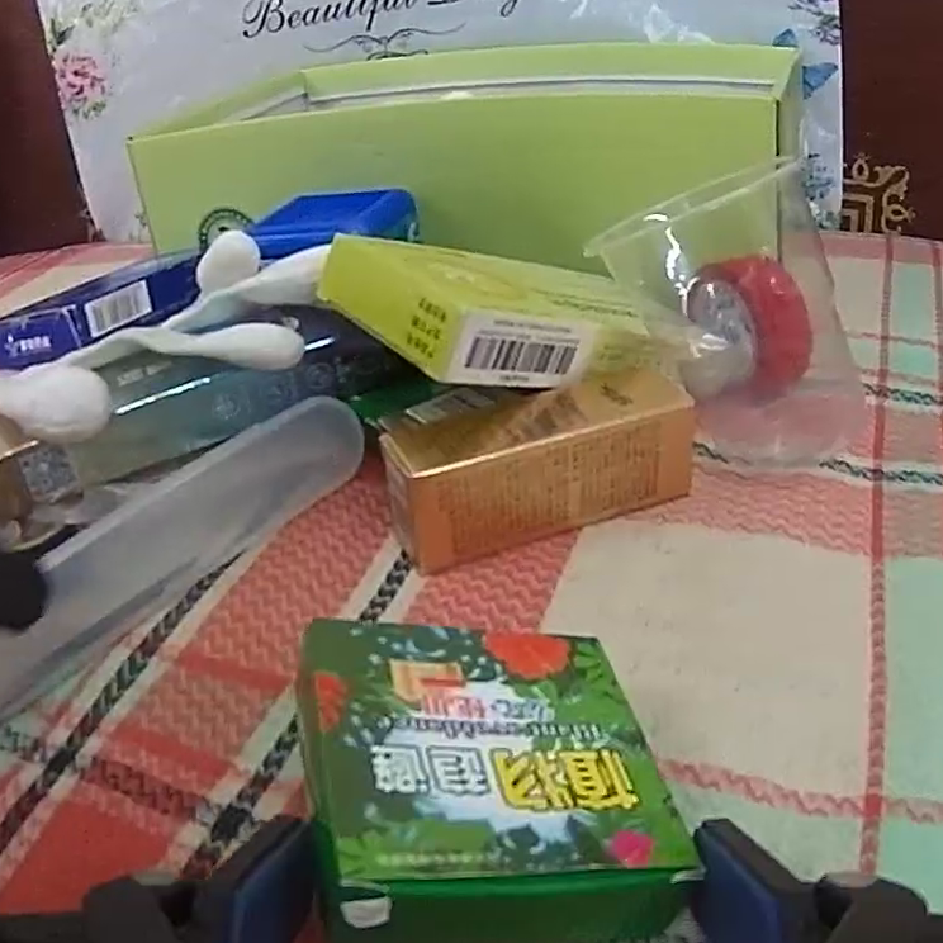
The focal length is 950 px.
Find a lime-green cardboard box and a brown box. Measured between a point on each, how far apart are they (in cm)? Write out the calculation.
Lime-green cardboard box: at (520, 153), depth ≈ 31.7 cm
Brown box: at (506, 473), depth ≈ 23.7 cm
Difference in the image plane ≈ 13.1 cm
Depth difference = 31.7 − 23.7 = 8.0 cm
Total distance = √(difference in the image plane² + depth difference²) = √(13.1² + 8.0²) = 15.3 cm
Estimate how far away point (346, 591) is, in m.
0.241
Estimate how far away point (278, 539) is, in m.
0.261
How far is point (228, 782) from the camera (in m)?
0.192
